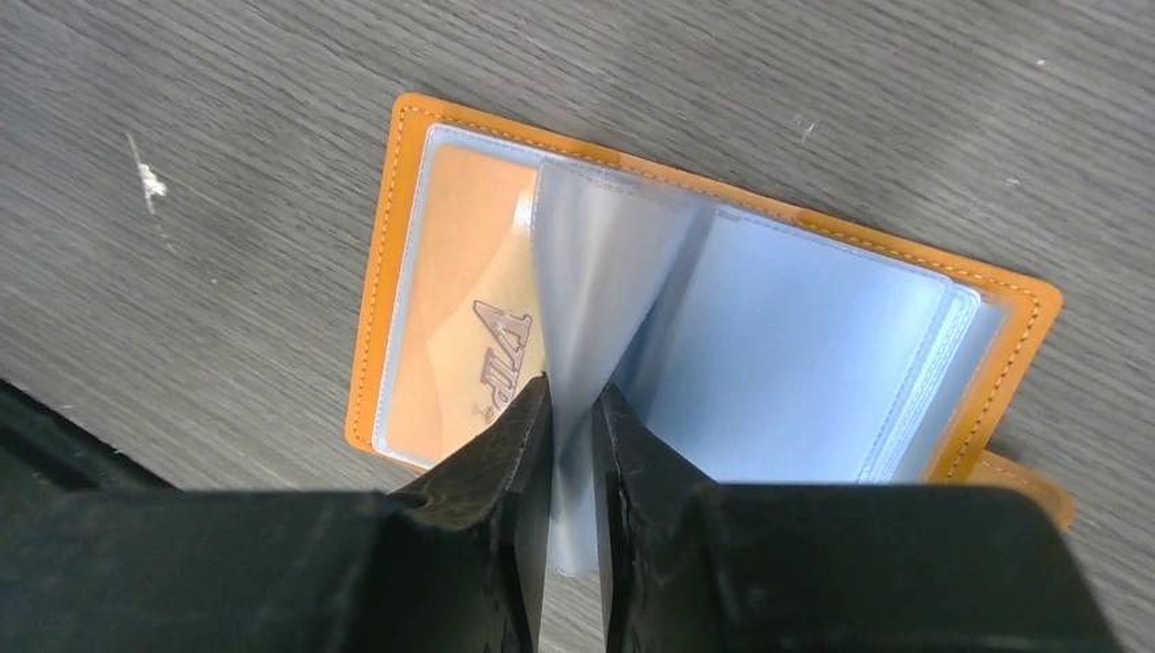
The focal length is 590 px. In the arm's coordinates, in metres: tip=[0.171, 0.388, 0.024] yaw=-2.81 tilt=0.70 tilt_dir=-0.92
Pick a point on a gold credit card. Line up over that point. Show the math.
Gold credit card: at (470, 354)
Going straight down, the gripper lands at: (568, 395)
Offset right in the image ≈ -0.029 m
Offset up in the image ≈ 0.008 m
Image right, in the arm's axes = (cos(yaw), sin(yaw)) = (cos(-2.81), sin(-2.81)) = (-0.946, -0.326)
Image up, in the arm's axes = (-sin(yaw), cos(yaw)) = (0.326, -0.946)
Move = offset right · image right + offset up · image up = -0.029 · (-0.946, -0.326) + 0.008 · (0.326, -0.946) = (0.030, 0.002) m
New position = tip + move = (0.171, 0.388) + (0.030, 0.002) = (0.201, 0.390) m
Distance to move = √(0.030² + 0.002²) = 0.030 m
Lined up to begin with (within 0.02 m)? 0.030 ≥ 0.02, so no
